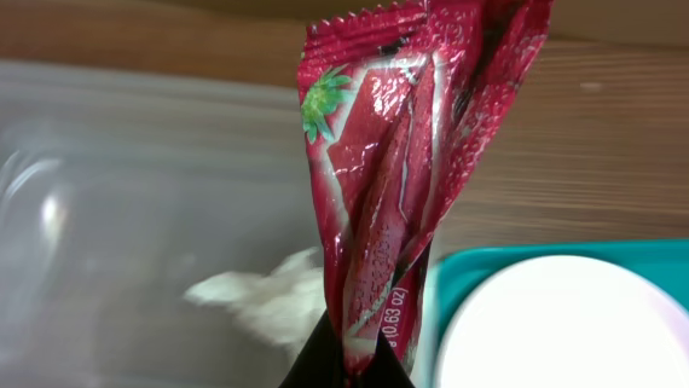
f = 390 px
From where the picture was taken, the point at (539, 295) is about 27.2 cm away.
Straight-line distance, the point at (539, 295) to the point at (440, 12): 25.0 cm.
Measured from the camera, the closer of the point at (440, 12) and the point at (685, 129) is the point at (440, 12).
Along the camera's viewing axis, the point at (539, 92) is 33.5 cm out.
The depth of the point at (673, 255) exceeds that of the point at (241, 319) by 3.8 cm.
From where the picture was taken, the point at (505, 196) is about 30.6 cm away.
